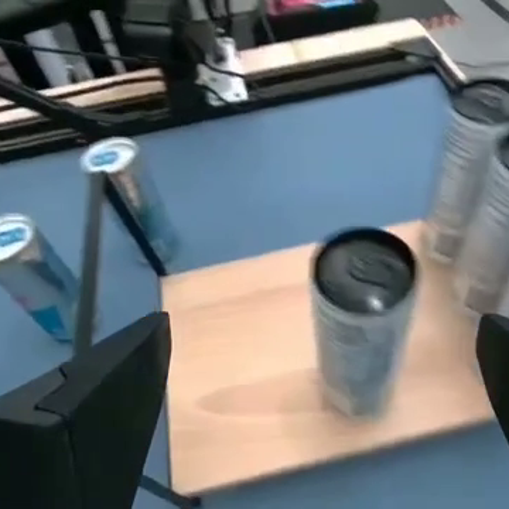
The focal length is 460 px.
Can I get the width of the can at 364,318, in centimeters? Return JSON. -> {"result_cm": 4.9}
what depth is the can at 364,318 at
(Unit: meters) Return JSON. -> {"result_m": 0.220}
